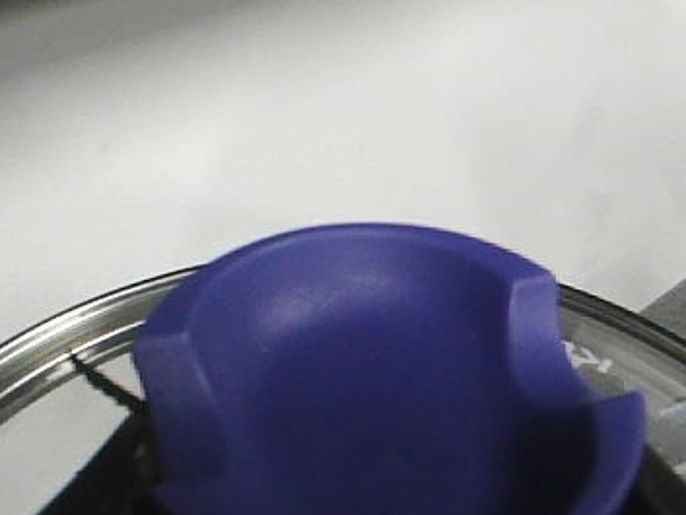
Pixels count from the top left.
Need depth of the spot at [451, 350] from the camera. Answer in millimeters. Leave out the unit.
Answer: 118
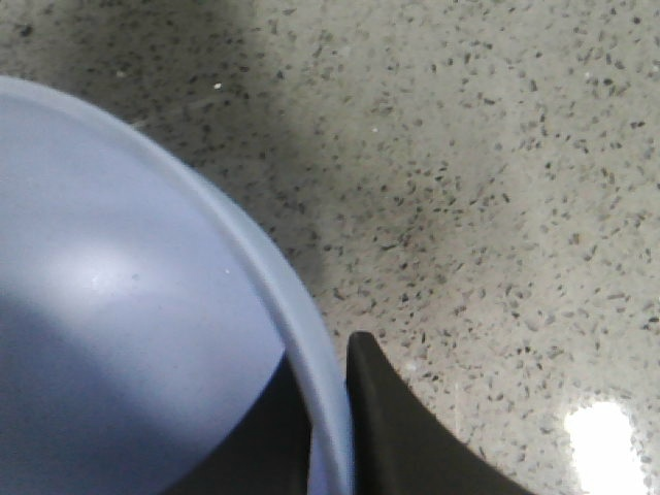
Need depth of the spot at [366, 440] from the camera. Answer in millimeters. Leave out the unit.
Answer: 76
